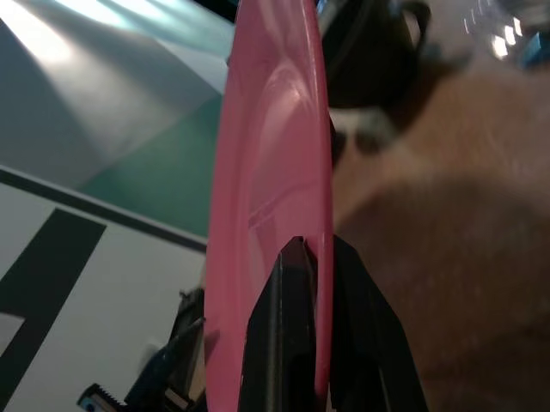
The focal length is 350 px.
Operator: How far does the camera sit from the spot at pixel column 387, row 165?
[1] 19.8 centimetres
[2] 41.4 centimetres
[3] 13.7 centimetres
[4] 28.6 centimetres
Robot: [4]
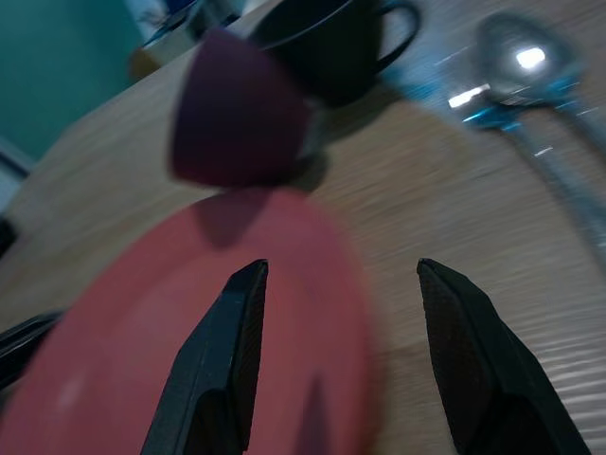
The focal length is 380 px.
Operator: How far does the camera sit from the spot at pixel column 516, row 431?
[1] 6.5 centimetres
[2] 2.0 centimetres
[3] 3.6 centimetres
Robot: [1]
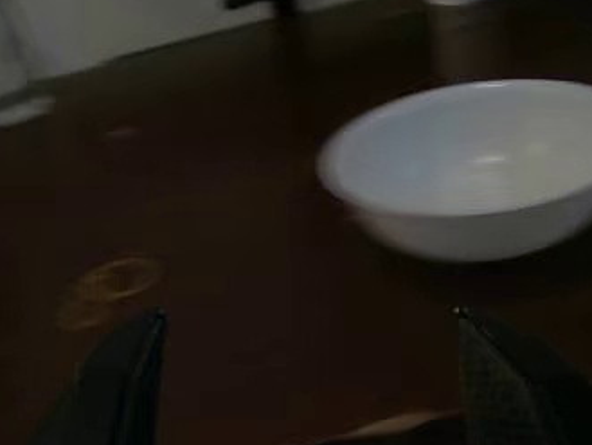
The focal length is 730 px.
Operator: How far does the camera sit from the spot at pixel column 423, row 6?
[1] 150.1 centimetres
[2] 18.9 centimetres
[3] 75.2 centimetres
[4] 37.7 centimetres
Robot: [3]
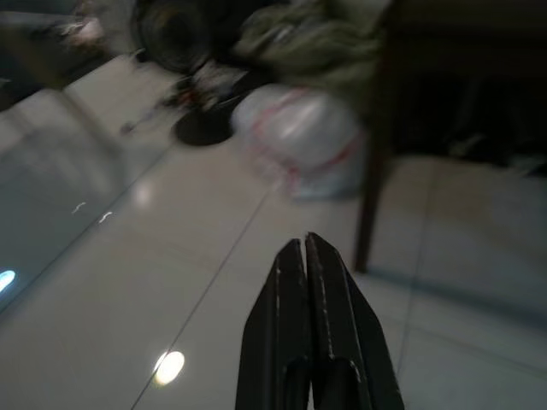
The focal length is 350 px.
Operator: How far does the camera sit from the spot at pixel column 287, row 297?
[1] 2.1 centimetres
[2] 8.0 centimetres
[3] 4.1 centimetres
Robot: [2]
